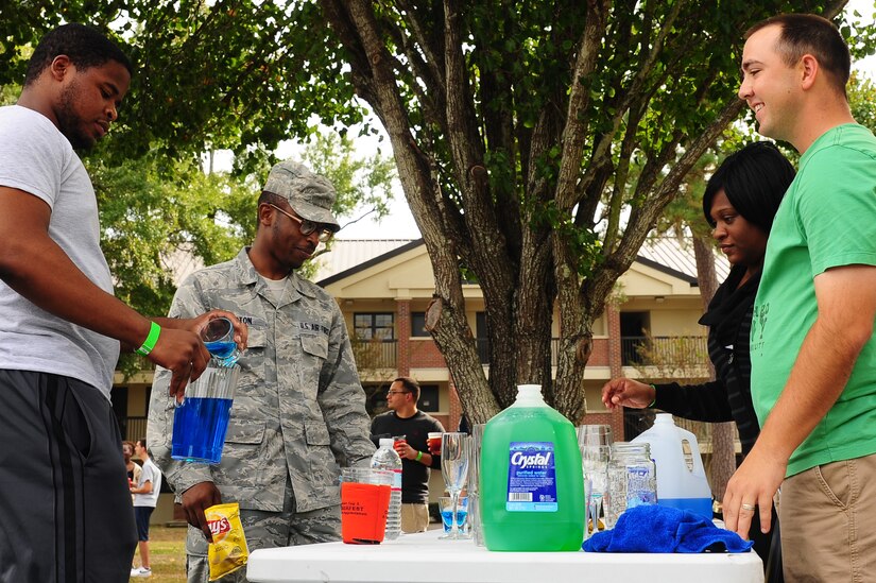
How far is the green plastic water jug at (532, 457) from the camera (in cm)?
202.3
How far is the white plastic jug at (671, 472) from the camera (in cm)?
308.0
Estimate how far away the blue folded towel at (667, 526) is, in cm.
191.6
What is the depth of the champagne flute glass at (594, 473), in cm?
285.9
